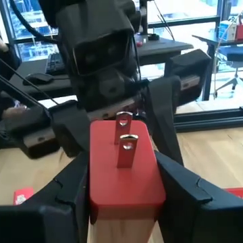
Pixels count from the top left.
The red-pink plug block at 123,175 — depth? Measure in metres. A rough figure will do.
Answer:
0.08 metres
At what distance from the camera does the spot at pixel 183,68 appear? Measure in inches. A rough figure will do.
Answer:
8 inches
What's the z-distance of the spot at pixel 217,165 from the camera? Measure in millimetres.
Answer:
473 millimetres
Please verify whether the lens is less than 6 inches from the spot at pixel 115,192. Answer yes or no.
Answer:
yes
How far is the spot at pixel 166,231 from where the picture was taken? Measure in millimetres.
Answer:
86 millimetres
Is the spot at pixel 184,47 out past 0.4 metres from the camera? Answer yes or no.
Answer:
yes
